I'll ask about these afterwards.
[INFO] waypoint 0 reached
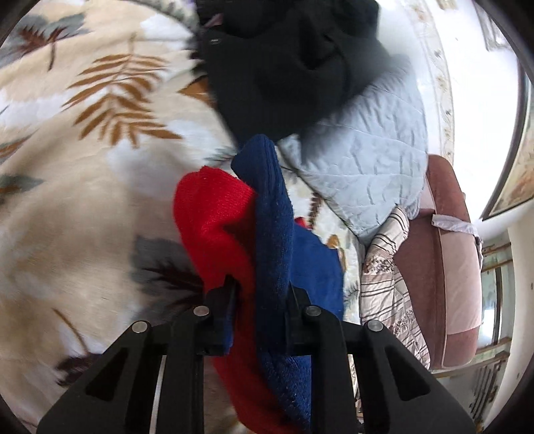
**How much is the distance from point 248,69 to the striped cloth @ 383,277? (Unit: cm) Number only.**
66.7

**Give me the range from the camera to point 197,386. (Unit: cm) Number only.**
4.3

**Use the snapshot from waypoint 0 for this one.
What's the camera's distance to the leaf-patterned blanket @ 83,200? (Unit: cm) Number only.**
10.9

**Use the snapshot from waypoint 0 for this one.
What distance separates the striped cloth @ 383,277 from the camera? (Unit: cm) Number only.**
55.8

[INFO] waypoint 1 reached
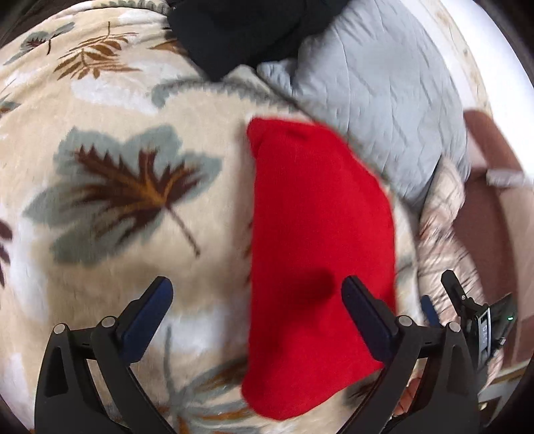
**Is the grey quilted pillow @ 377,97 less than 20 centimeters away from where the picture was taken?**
Nope.

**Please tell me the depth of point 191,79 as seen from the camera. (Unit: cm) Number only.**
19.9

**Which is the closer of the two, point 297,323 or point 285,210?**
point 297,323

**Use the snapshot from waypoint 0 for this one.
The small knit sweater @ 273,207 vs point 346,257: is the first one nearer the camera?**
Yep.

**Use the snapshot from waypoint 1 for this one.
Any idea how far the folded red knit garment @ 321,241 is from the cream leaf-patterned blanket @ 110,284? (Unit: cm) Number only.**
13.9

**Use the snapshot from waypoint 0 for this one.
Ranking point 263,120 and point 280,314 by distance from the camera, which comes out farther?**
point 263,120

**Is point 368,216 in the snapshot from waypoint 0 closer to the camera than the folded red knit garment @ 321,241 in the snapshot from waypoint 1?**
Nope.

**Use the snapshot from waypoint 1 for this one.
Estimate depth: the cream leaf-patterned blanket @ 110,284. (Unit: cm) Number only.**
10.1

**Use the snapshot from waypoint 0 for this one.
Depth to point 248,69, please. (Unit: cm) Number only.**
20.8

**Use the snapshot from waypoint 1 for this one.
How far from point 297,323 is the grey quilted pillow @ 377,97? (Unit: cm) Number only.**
34.1

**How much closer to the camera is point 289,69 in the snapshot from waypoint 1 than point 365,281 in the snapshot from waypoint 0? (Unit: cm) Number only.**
26.9

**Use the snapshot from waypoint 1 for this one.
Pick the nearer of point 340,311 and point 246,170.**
point 340,311

